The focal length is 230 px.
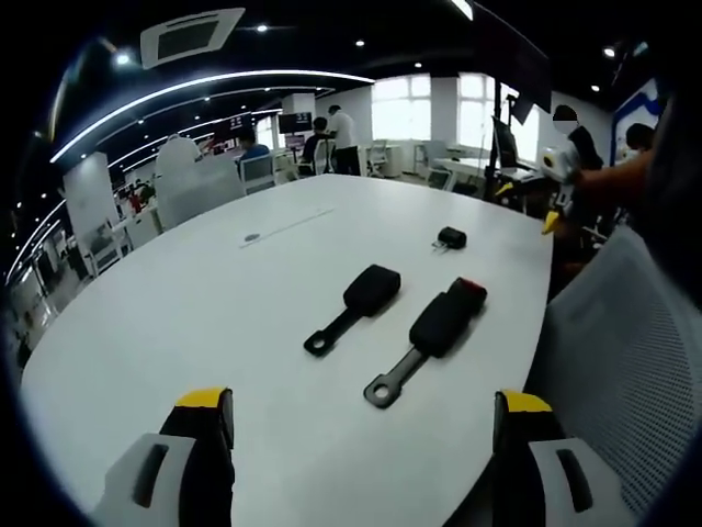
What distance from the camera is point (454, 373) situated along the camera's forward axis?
8.53 inches

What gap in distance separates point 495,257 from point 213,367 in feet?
1.633

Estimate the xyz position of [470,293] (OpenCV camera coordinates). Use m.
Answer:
(0.139, 0.017, 0.275)

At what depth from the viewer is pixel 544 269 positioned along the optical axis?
361 millimetres

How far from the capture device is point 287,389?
212 mm

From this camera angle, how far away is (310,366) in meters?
0.236

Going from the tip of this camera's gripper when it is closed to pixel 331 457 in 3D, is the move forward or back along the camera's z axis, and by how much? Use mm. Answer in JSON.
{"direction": "forward", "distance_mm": 40}

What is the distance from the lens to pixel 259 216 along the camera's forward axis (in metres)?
0.651

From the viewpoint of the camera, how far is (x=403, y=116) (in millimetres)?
3893

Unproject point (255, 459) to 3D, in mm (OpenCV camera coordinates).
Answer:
(-96, 161, 147)

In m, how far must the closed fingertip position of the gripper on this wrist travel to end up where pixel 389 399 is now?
0.100

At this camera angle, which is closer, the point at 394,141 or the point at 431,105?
the point at 431,105

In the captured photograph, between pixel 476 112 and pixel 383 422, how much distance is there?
471.2 cm

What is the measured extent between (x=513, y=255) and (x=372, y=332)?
0.347 meters

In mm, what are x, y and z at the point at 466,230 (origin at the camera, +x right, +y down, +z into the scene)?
(248, -119, 503)

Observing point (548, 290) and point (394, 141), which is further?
point (394, 141)

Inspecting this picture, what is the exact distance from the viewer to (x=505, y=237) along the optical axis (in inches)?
18.61

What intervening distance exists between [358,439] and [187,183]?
1.236 metres

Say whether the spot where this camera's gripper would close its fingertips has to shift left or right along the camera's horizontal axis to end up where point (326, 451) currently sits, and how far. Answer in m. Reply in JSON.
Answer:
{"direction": "left", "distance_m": 0.034}

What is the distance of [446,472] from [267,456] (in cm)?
15.6

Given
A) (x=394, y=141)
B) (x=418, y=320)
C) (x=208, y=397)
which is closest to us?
(x=208, y=397)

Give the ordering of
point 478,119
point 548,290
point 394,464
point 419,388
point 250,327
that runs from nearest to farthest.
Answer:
point 394,464 → point 419,388 → point 250,327 → point 548,290 → point 478,119

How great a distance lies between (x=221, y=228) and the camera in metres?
0.607

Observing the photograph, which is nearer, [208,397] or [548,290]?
[208,397]

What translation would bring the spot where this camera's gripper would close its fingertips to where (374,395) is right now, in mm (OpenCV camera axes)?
(9, 51, 86)

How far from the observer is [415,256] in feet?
1.341

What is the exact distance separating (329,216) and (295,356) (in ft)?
1.415
